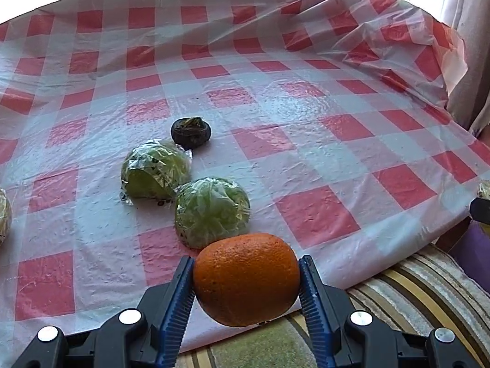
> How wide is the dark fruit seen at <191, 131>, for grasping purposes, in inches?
1.6
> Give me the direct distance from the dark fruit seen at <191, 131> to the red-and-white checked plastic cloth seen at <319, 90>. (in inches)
9.5
